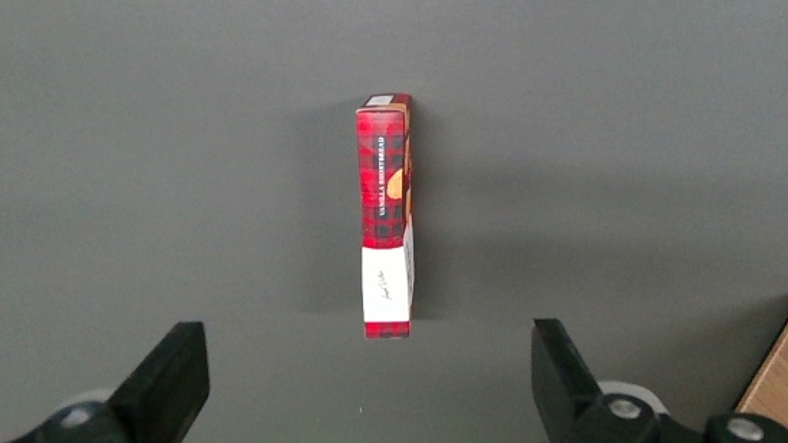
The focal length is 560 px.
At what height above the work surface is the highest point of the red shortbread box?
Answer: ~12.0 centimeters
